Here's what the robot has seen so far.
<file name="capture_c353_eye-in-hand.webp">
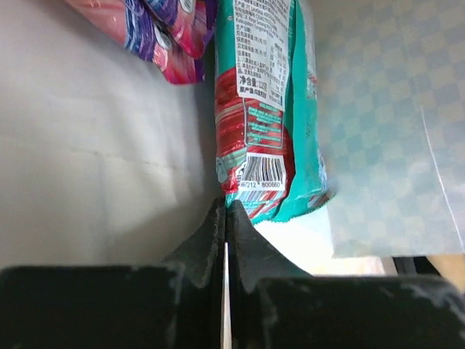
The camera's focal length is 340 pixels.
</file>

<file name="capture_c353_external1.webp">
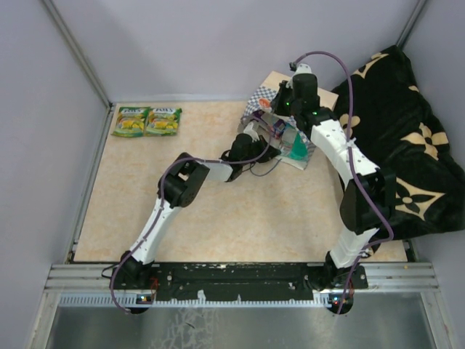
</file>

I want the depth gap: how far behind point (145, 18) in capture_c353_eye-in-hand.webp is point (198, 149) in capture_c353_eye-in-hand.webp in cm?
3.2

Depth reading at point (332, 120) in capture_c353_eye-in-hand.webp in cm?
23.5

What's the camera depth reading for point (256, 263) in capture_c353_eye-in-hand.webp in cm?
8.0

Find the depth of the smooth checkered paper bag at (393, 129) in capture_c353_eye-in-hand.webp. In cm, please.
20.8

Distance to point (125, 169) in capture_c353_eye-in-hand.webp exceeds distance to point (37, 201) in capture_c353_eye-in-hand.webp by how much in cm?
2.4

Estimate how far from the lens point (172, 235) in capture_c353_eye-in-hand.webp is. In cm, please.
12.9

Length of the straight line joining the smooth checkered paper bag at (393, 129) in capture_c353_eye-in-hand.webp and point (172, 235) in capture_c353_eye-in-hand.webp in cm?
15.4

